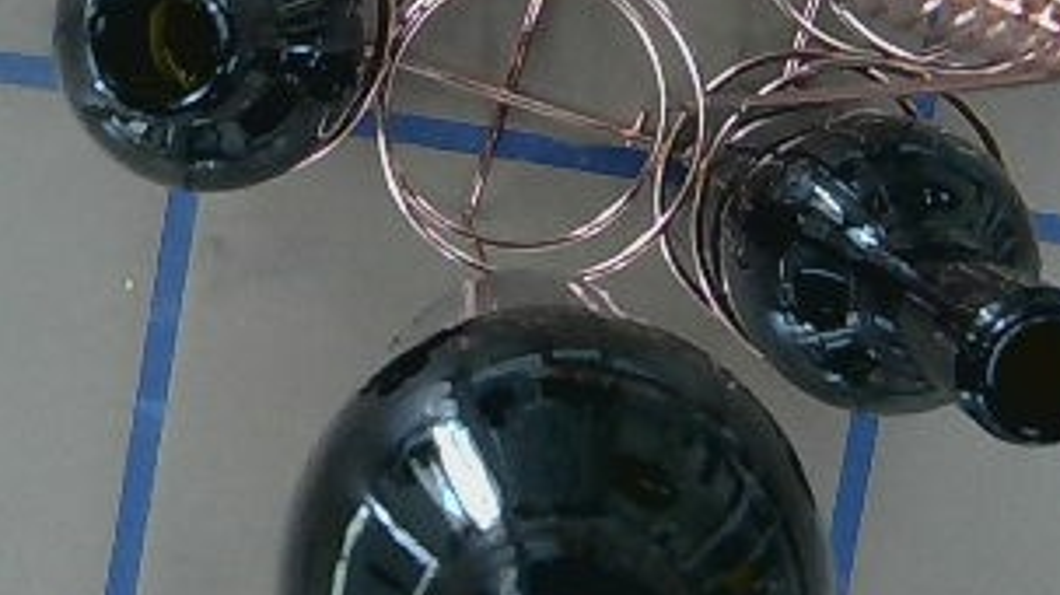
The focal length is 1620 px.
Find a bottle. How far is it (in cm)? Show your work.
Pixel: (872, 243)
Edge pixels: (885, 411), (943, 130)
Size in the image = √((943 - 885)² + (411 - 130)²) = 287 px
True size ≈ 6.7 cm
Distance = focal length × true size / size in the image = 1620 × 6.7 / 287 = 37.8 cm
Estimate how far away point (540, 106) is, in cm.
53.2
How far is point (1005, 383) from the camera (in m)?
0.290
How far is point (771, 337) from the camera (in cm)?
38.7
